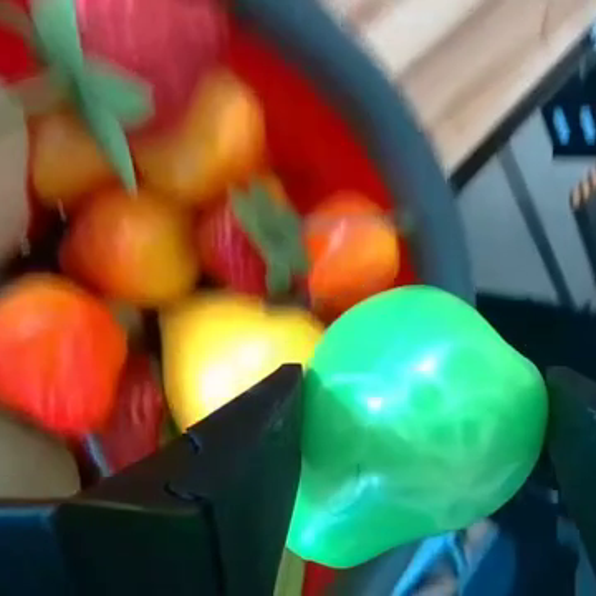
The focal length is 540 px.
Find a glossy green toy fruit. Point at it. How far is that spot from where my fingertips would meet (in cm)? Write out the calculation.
Where the fingertips would meet: pixel (420, 396), depth ≈ 11.0 cm
Glossy green toy fruit: pixel (424, 394), depth ≈ 9.2 cm
Ahead = object depth - fingertip depth = 9.2 - 11.0 = -1.8 cm
Right of the fingertips ≈ -0.1 cm
Down from the fingertips ≈ -0.3 cm
Total distance = sqrt(ahead^2 + right^2 + down^2) = sqrt((-1.8)^2 + (-0.1)^2 + (-0.3)^2) = 1.8 cm
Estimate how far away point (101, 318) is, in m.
0.124
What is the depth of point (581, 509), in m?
0.086
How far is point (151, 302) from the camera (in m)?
0.137
